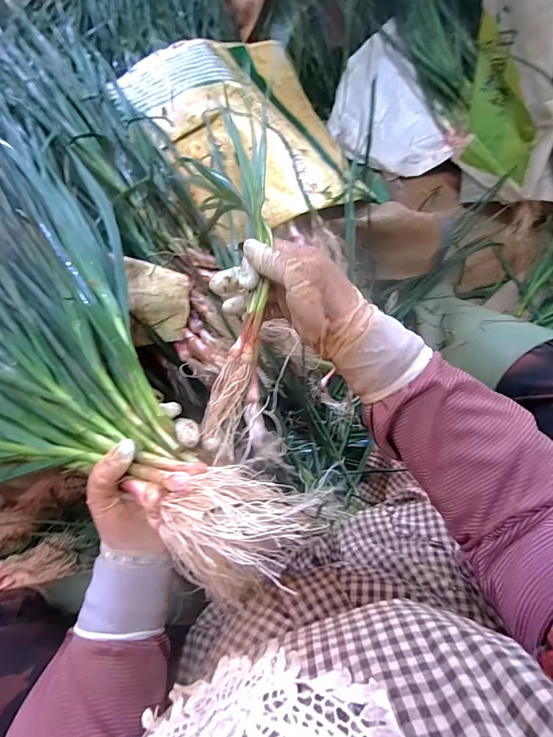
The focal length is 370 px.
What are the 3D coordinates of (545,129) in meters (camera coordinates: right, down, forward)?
(0.451, -0.400, 0.614)

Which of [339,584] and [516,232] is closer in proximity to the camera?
[339,584]

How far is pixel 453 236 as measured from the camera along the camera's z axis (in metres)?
0.720

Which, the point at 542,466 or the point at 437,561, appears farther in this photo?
the point at 437,561

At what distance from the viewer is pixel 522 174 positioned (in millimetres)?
678

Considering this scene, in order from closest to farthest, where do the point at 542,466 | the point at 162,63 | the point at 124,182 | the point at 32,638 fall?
the point at 542,466 < the point at 32,638 < the point at 124,182 < the point at 162,63

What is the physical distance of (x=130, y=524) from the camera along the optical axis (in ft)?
0.919

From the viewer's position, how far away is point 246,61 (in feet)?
2.385

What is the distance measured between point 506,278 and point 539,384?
1.361 feet

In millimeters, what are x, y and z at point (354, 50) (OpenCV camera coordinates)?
(160, -654, 755)

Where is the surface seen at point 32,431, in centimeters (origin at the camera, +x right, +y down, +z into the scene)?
(-21.0, 5.4, 31.6)

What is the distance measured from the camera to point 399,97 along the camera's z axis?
0.770 m

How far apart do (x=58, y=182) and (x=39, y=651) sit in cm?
47.1

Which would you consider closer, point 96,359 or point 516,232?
point 96,359

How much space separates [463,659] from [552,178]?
0.822m

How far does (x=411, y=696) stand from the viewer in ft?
0.523

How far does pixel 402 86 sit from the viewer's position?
2.500 feet

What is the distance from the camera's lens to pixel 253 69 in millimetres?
731

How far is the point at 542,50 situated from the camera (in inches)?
21.75

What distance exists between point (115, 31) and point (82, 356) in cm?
78.2

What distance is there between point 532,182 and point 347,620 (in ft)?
2.577

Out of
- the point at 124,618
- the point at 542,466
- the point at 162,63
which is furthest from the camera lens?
the point at 162,63

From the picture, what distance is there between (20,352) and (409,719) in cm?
37.3
